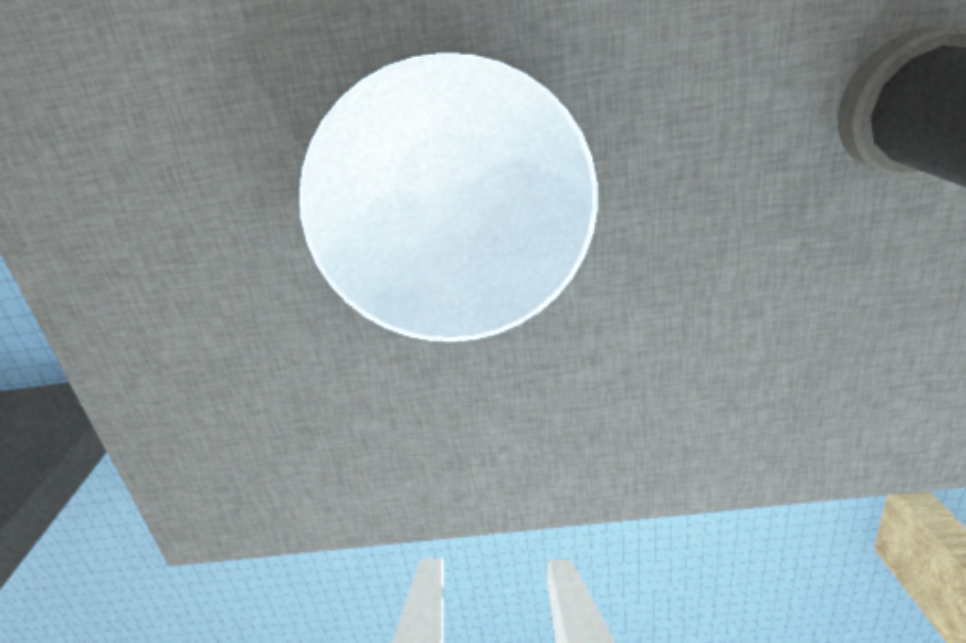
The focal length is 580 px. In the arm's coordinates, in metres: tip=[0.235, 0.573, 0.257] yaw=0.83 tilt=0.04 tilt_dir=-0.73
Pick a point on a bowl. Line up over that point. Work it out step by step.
Bowl: pixel (448, 197)
Going straight down, the gripper lands at: (466, 188)
Offset right in the image ≈ -0.014 m
Offset up in the image ≈ -0.006 m
Image right, in the arm's axes = (cos(yaw), sin(yaw)) = (cos(0.83), sin(0.83)) = (0.675, 0.738)
Image up, in the arm's axes = (-sin(yaw), cos(yaw)) = (-0.738, 0.675)
Move = offset right * image right + offset up * image up = -0.014 * (0.675, 0.738) + (-0.006) * (-0.738, 0.675) = (-0.005, -0.014) m
Target = tip + move = (0.235, 0.573) + (-0.005, -0.014) = (0.230, 0.559) m
Distance to move = sqrt((-0.005)^2 + (-0.014)^2) = 0.015 m
Already lined up (within 0.02 m)? 0.015 < 0.02, so yes
